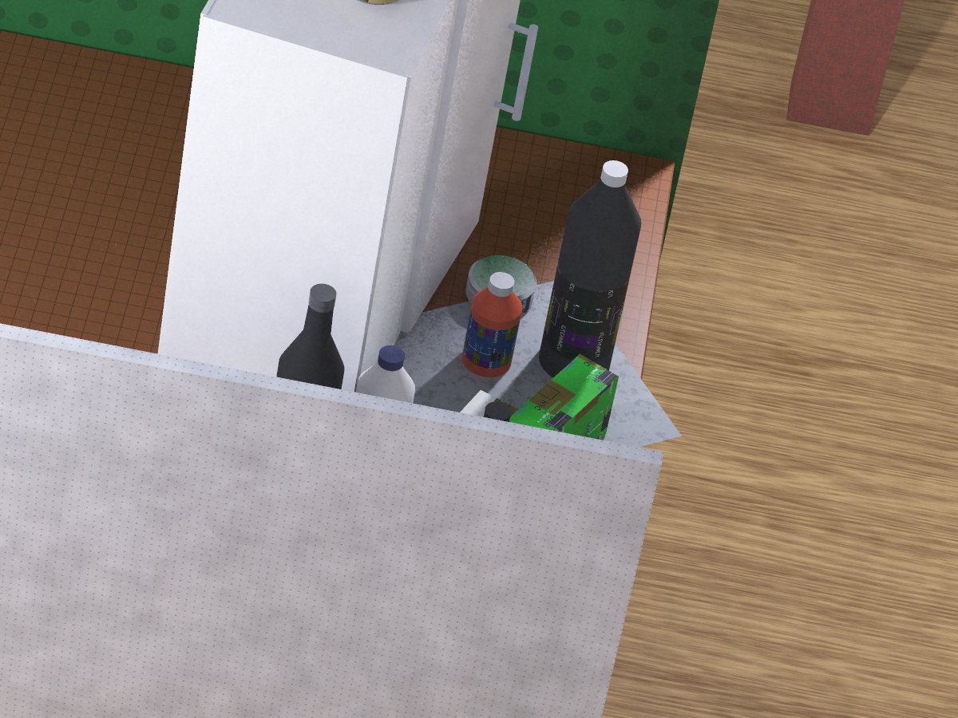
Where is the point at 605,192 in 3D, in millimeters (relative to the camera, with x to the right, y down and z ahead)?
(149, -196, 5203)

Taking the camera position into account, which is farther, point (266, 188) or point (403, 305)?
point (403, 305)

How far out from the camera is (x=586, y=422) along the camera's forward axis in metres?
5.24

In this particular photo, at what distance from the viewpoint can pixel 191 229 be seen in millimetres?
5103

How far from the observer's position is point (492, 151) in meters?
5.67

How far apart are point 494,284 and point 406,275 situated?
107mm

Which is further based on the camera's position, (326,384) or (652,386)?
(652,386)

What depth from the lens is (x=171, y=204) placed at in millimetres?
5511

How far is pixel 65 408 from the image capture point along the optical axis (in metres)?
4.72

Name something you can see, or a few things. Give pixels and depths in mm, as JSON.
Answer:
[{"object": "bottle", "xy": [492, 328], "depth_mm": 5308}]

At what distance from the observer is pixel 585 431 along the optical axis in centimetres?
525.0

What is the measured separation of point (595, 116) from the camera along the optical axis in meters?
5.70

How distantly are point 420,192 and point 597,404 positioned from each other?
32.7cm

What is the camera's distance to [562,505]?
472.0cm

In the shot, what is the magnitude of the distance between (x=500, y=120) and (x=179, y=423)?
1.13 meters

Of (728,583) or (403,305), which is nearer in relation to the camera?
(403,305)

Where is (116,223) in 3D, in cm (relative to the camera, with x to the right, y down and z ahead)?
(-44.9, -16.7, 547.0)

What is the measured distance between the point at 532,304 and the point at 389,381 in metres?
0.39
